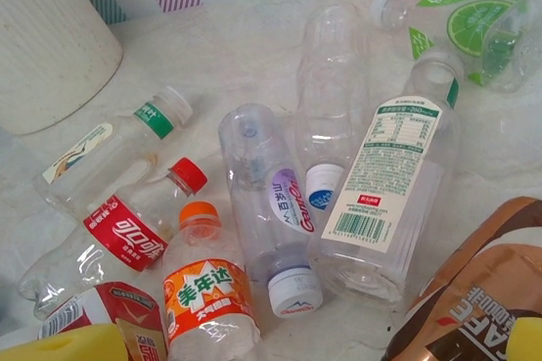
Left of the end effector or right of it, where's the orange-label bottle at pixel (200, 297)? left
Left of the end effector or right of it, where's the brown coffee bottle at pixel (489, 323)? right
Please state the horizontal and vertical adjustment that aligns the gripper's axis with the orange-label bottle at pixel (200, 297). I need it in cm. Shift 6.5cm left and 8.0cm down.
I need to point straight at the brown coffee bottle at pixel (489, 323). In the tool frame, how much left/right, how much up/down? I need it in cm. The gripper should go 7.9cm right and 5.3cm down.
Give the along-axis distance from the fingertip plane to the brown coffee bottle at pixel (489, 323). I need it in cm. About 6.0cm, forward only.
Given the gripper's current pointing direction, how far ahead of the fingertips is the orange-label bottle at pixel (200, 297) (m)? 0.106m forward.
